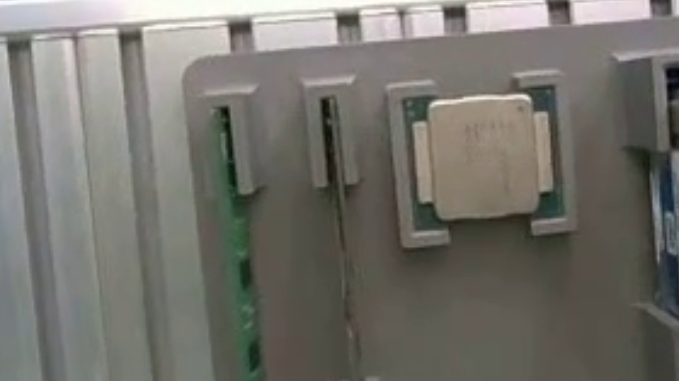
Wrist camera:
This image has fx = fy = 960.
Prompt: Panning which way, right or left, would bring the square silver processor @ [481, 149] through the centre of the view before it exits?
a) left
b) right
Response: b)

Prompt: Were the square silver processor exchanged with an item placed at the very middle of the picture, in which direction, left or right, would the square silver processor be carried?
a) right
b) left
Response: b)

